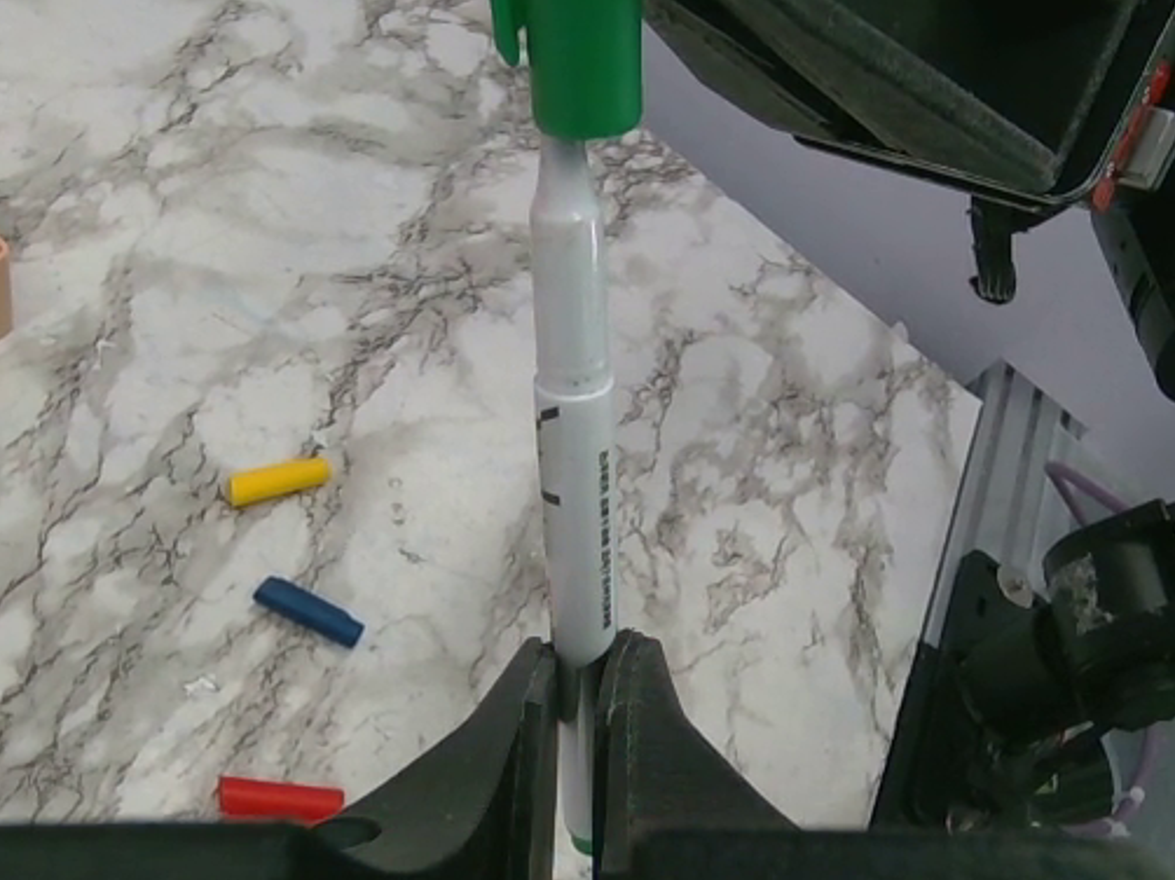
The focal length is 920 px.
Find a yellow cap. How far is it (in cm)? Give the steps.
Pixel: (291, 476)
Edge pixels: (225, 493), (329, 466)
Span in the image = sqrt((329 - 225)^2 + (493 - 466)^2) = 107 px
True span: about 4.3 cm
Distance = focal length * true span / span in the image = 920 * 4.3 / 107 = 37.0 cm
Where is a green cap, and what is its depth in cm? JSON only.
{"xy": [579, 19], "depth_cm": 8.3}
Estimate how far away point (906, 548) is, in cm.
55.1
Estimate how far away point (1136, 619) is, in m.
0.40
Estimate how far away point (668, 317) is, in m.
0.55
